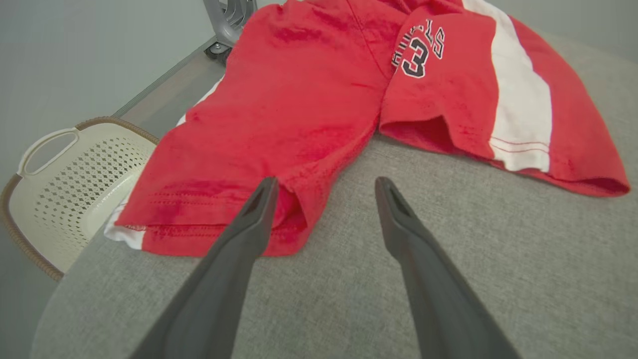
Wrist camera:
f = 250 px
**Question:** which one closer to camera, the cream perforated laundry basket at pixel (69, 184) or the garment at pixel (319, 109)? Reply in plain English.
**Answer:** The garment is nearer the lens.

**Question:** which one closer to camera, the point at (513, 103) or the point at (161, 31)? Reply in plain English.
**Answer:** The point at (513, 103) is nearer the lens.

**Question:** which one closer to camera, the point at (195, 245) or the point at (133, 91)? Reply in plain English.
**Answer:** The point at (195, 245) is nearer the lens.

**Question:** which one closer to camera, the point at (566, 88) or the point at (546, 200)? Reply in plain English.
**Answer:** The point at (546, 200) is nearer the lens.

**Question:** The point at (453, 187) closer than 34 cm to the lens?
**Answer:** yes

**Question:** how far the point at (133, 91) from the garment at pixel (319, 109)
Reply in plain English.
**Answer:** I get 60.5 cm.

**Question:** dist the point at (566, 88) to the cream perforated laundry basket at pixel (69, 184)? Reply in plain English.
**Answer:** I get 76.1 cm.

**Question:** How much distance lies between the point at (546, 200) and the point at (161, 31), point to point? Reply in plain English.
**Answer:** 74.0 cm

